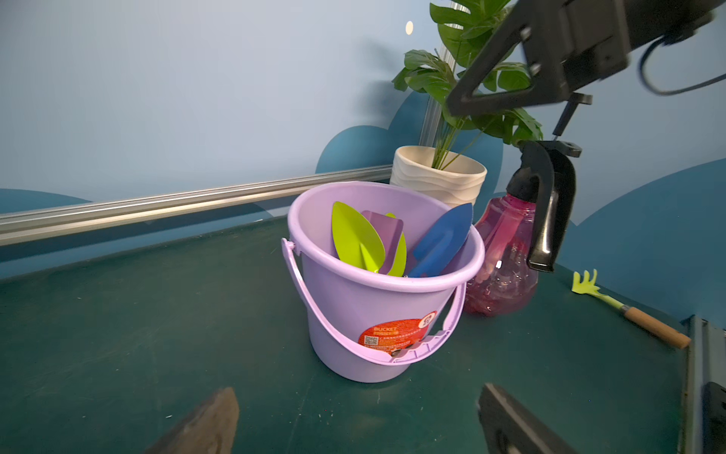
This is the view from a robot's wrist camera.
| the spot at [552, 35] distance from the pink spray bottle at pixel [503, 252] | 0.275 m |
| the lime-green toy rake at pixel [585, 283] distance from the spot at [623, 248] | 0.096 m |
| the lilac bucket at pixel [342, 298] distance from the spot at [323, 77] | 0.484 m |
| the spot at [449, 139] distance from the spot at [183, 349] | 0.554 m |
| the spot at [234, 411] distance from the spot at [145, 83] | 0.479 m |
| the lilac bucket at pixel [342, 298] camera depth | 0.214 m |
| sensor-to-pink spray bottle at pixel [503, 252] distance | 0.368 m |
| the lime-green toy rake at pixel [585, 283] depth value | 0.517 m |
